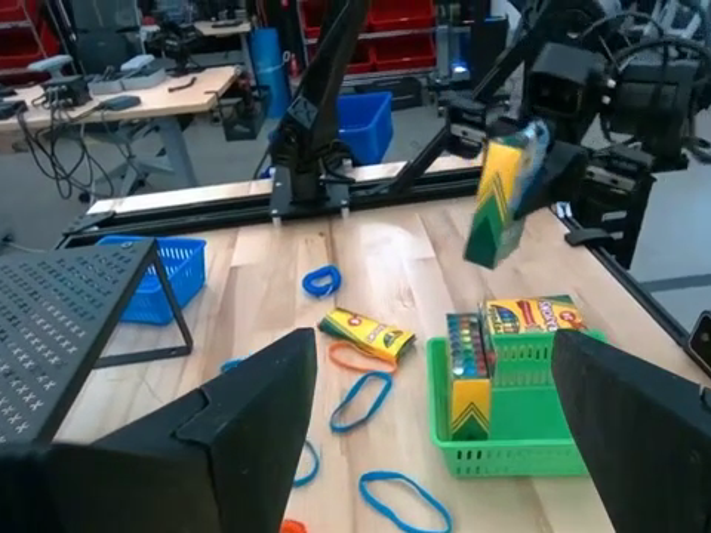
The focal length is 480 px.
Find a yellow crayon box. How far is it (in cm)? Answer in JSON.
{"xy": [376, 338], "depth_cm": 48.7}
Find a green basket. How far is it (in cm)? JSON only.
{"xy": [528, 409], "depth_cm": 41.9}
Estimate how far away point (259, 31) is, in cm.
324.1
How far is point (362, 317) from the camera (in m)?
0.51
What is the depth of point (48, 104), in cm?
176.5
